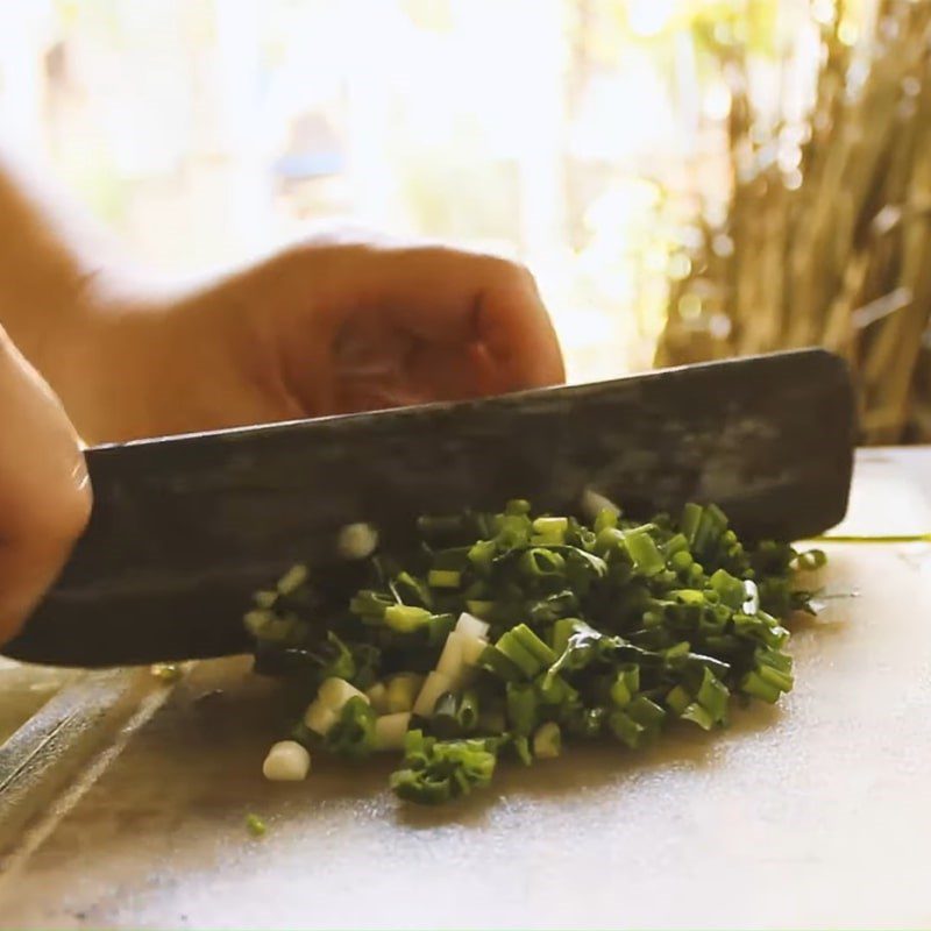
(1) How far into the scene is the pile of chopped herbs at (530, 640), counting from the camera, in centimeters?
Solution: 44.9 cm.
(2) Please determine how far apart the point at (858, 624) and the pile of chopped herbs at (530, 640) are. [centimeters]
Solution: 10.4 cm.
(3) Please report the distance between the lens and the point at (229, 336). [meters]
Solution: 0.586 m.
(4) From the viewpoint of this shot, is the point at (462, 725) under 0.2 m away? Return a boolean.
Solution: False
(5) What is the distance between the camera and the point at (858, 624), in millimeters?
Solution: 511 mm.
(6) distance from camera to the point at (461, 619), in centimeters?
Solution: 46.1 cm.
